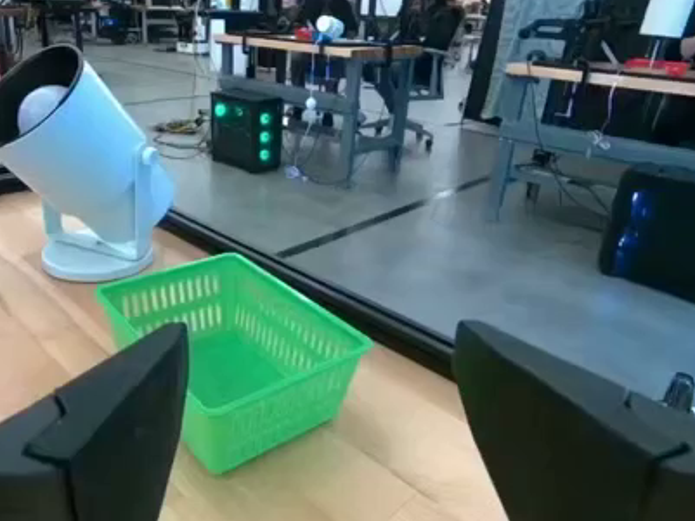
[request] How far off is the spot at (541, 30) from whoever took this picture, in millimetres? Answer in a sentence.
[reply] The camera sees the spot at (541, 30) at a depth of 3137 mm.
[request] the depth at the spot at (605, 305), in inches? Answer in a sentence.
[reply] In this image, the depth of the spot at (605, 305) is roughly 97.9 in.
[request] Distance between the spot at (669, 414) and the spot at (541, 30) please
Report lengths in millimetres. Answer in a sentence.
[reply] The spot at (541, 30) lies at a distance from the spot at (669, 414) of about 3457 mm.
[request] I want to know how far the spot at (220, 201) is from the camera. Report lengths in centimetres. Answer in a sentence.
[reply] The depth of the spot at (220, 201) is 319.2 cm.
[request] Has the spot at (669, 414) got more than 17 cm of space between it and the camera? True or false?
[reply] false
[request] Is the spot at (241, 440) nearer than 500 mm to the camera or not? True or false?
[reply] true
